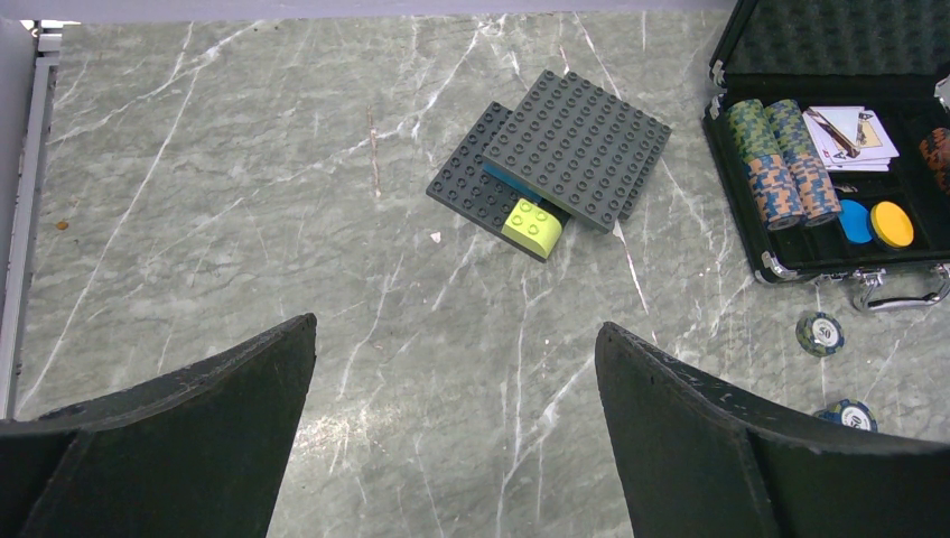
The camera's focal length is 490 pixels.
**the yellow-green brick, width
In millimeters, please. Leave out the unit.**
48

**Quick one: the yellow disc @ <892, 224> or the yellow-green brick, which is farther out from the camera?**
yellow disc

